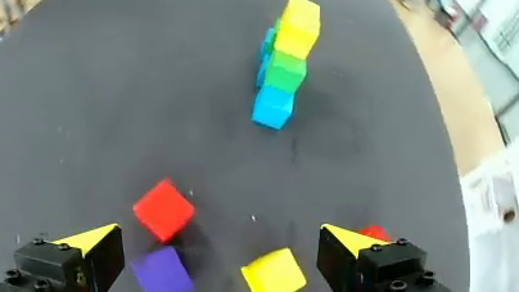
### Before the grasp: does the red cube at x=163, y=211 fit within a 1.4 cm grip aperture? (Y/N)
N

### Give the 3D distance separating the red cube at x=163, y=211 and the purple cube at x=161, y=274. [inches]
1.7 in

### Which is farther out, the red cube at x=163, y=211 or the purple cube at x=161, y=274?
The red cube

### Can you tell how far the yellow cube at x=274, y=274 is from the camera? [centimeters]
16.3 cm

